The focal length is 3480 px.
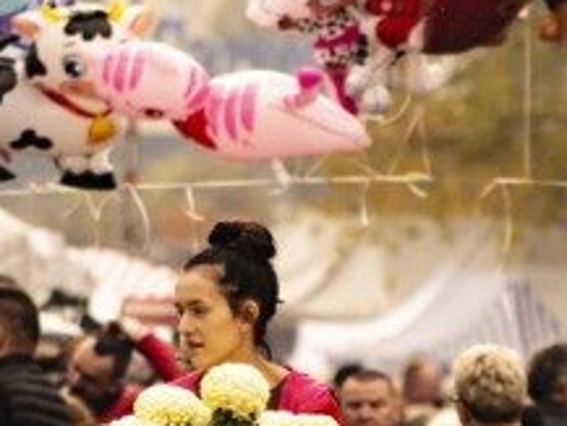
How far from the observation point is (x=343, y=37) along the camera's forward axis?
44.1ft

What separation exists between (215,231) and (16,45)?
446 centimetres

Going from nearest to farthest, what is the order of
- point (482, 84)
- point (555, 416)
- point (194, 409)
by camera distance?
1. point (194, 409)
2. point (555, 416)
3. point (482, 84)

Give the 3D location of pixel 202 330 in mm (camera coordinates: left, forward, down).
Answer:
(211, 9073, 307)

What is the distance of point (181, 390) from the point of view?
8.86 metres

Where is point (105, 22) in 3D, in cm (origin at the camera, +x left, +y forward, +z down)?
(69, 1342, -74)

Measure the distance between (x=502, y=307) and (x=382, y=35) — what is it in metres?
17.5

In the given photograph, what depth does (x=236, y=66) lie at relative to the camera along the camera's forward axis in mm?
23665

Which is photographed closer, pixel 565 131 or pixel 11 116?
pixel 11 116

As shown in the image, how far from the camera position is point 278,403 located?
9.07 metres

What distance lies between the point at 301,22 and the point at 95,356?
228cm

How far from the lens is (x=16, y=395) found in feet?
33.7

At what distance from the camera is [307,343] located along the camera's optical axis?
33.8 meters

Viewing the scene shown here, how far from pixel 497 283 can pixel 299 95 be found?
58.8 ft

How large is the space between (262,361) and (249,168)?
65.1 m

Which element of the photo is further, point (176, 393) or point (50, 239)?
point (50, 239)

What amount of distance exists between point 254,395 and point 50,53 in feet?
15.7

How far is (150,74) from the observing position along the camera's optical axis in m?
13.3

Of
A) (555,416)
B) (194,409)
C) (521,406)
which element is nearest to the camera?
(194,409)

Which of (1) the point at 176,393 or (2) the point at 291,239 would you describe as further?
(2) the point at 291,239

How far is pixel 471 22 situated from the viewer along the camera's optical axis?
12.8 metres

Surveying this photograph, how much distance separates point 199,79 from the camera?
1374cm

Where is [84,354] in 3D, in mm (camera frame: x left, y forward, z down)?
(869, 15225, 618)
